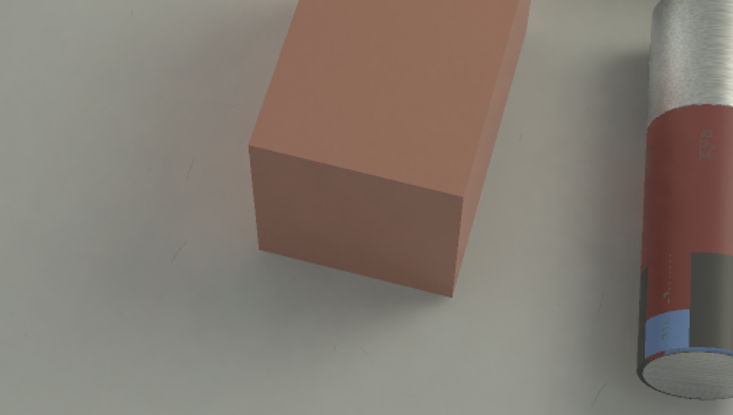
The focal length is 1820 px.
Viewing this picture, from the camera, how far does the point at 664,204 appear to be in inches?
11.85

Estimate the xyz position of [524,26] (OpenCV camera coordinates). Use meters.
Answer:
(0.028, -0.032, 0.328)

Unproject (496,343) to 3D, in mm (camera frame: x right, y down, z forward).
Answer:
(22, 23, 308)

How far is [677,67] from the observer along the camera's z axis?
312 millimetres

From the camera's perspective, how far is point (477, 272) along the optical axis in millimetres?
314

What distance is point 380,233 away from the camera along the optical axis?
298mm

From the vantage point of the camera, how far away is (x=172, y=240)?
1.039 feet

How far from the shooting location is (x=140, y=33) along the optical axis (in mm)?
337

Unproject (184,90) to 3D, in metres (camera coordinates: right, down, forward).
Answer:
(-0.033, -0.021, 0.331)

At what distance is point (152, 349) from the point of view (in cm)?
30.7

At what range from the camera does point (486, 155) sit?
31.0 cm

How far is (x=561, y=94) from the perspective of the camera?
0.331 metres
